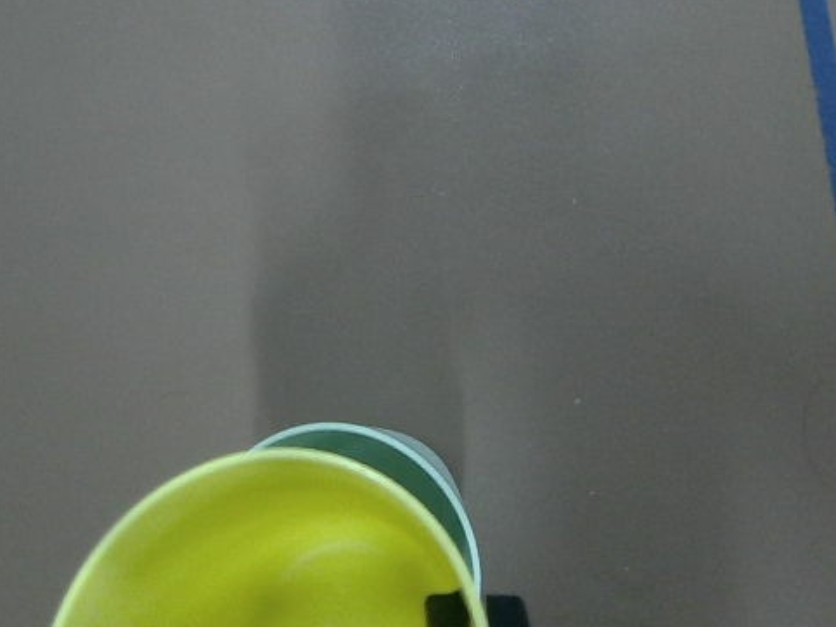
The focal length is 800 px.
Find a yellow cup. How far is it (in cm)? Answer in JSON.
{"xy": [274, 536], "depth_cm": 20.9}
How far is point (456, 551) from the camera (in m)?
0.172
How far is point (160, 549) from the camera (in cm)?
18.6
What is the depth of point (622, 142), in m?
0.305
